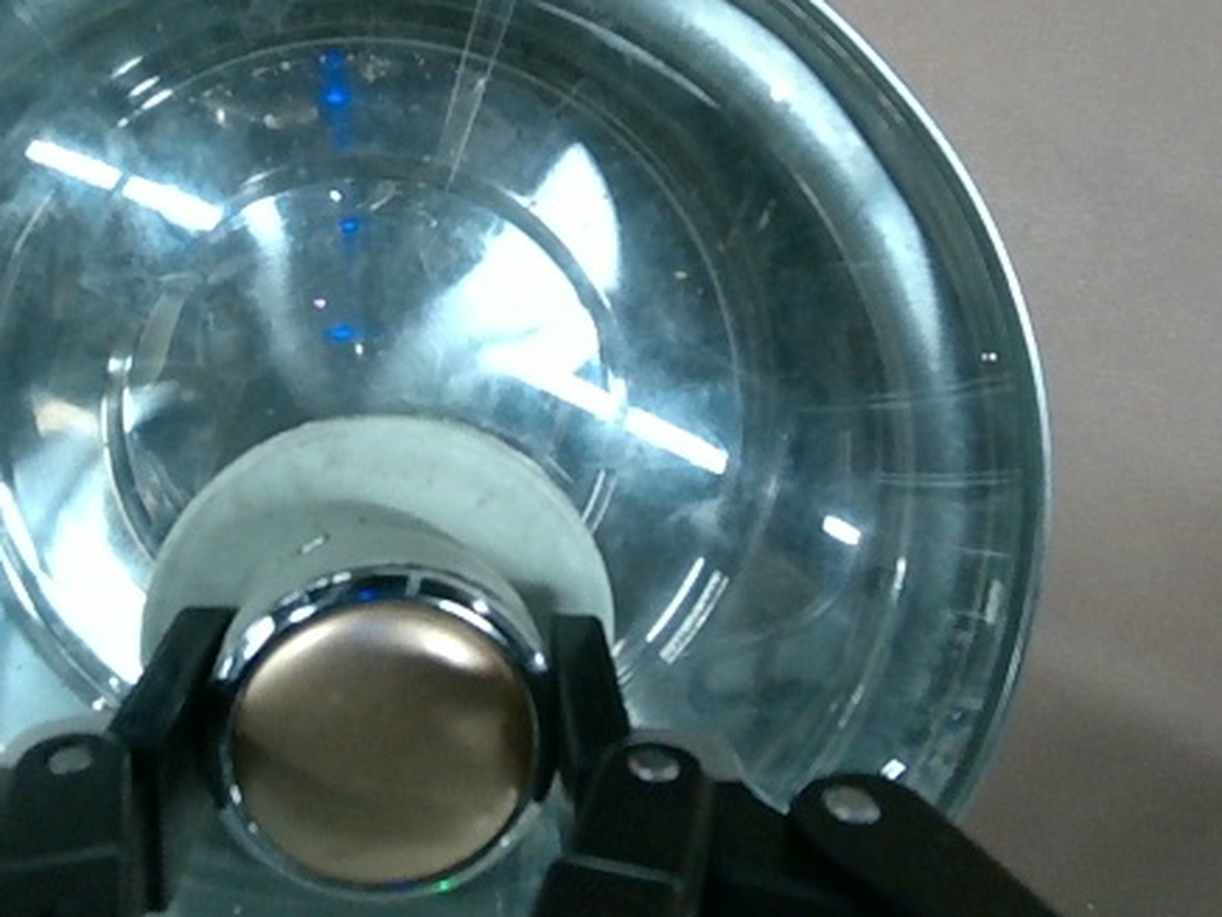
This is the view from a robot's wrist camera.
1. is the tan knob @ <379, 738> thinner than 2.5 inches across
Yes
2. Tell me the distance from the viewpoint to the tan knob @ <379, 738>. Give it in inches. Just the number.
4.9
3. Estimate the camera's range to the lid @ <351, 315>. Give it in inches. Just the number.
8.2
